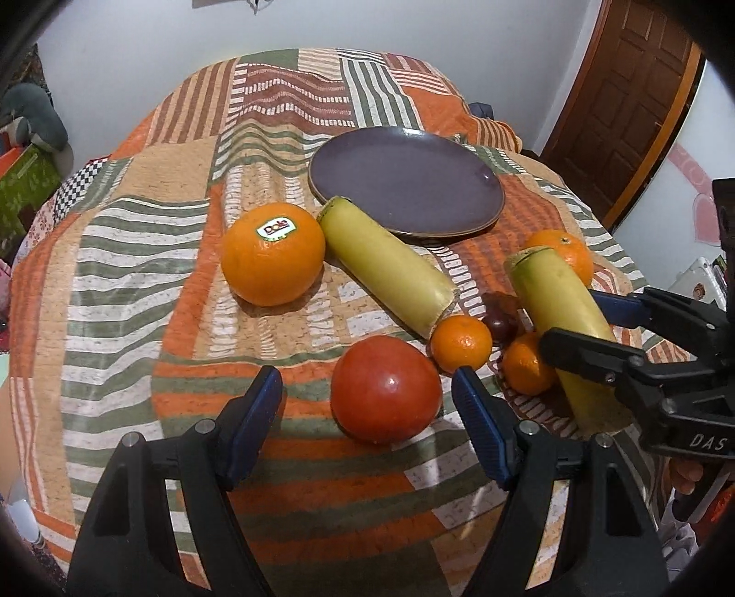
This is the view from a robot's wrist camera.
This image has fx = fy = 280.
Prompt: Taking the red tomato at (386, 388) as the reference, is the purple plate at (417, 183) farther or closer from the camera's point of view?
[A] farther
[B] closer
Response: A

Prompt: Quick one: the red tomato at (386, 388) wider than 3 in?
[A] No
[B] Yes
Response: A

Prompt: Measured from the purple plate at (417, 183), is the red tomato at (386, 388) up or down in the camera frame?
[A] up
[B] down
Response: B

